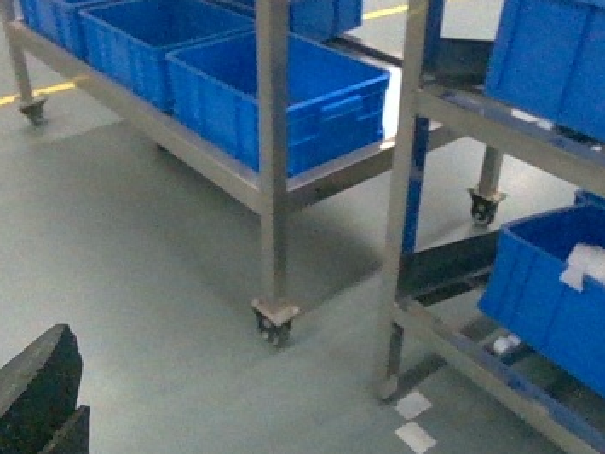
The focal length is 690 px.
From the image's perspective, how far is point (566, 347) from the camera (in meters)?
1.09

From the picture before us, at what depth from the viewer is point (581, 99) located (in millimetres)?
871

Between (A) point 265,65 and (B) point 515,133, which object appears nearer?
(B) point 515,133

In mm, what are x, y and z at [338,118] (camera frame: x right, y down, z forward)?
(73, -222, 1394)

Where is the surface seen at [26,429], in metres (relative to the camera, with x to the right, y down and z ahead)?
(-0.033, 0.024, 0.084)

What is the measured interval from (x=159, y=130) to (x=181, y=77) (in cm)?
16.2

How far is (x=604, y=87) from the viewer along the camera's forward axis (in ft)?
2.76

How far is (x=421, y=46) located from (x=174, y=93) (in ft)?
2.56

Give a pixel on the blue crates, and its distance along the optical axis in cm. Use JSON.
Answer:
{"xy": [222, 101], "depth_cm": 143.1}

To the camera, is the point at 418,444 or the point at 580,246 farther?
the point at 418,444

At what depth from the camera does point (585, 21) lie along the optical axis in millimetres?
843

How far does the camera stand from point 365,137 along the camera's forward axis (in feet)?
4.85

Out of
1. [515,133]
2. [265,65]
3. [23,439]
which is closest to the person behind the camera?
[23,439]

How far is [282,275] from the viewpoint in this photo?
145.1cm

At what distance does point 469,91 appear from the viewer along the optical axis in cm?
104.4

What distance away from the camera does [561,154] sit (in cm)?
85.1

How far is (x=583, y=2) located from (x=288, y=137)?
24.56 inches

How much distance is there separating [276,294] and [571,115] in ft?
2.50
